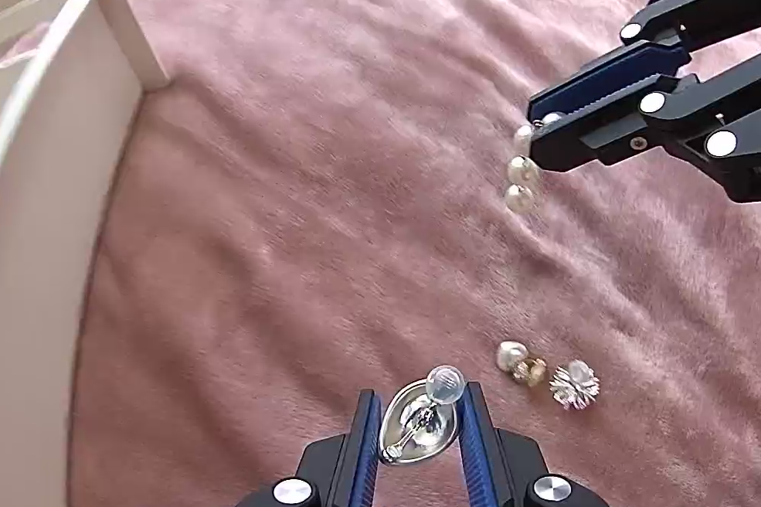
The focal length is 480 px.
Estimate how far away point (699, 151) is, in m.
0.098
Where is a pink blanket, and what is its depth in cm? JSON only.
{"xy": [331, 137], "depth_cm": 24.3}
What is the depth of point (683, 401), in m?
0.184
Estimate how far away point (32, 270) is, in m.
0.162
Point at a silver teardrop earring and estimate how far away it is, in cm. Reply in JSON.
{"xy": [419, 420], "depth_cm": 11.6}
